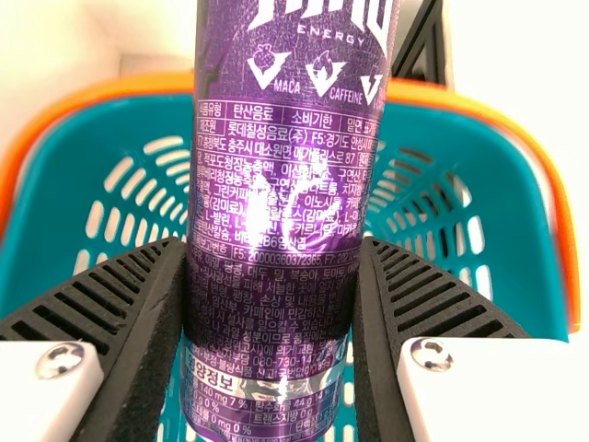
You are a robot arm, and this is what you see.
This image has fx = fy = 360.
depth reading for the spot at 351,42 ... 0.085 metres
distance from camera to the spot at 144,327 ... 0.080 metres
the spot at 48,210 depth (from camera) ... 0.187 metres
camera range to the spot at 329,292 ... 0.099 metres
